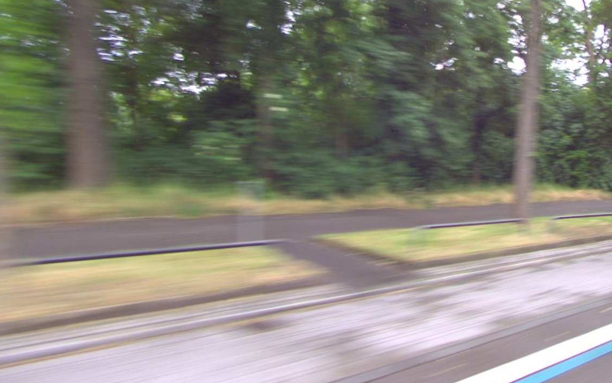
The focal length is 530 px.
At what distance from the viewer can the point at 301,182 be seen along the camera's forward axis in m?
14.0

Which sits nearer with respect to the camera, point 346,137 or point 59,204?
point 59,204

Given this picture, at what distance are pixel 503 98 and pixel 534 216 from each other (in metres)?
6.96

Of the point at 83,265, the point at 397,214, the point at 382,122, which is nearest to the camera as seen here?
the point at 83,265

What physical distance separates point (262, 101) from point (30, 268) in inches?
352

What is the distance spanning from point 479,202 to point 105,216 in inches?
439

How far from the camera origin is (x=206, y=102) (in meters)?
17.9

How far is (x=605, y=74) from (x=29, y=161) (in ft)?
72.8

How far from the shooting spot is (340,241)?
9.21 m

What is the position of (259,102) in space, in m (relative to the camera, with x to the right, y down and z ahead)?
(-1.12, -2.11, 13.29)

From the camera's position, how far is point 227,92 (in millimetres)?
17597

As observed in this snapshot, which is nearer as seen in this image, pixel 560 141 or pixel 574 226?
pixel 574 226

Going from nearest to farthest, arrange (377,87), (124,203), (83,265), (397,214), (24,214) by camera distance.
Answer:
(83,265)
(24,214)
(124,203)
(397,214)
(377,87)

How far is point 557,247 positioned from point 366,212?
514 cm

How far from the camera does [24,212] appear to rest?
10291mm

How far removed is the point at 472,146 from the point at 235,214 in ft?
38.2

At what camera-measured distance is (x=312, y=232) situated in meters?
10.4

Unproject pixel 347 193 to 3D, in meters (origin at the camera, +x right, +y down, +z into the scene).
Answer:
(1.17, 0.05, 14.73)

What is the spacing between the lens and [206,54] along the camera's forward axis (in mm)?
19765

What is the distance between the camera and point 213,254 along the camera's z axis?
7.39m

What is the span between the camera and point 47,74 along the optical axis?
55.3 ft

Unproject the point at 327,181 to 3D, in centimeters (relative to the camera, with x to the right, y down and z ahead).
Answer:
(59, -26, 1399)

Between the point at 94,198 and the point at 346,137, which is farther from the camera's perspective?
the point at 346,137
